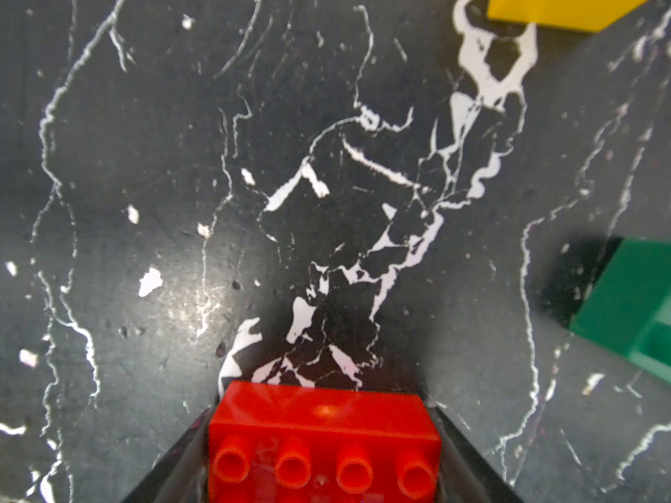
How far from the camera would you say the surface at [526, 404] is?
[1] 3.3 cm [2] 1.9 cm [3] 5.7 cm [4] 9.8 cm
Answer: [4]
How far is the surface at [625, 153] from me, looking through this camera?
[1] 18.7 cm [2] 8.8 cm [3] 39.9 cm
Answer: [2]
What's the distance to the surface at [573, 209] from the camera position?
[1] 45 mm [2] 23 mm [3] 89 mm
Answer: [3]
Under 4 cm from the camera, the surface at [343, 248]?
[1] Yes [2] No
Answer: [2]
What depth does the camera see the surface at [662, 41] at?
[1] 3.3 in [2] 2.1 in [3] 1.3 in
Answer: [1]
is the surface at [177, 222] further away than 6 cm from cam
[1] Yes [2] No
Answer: [1]
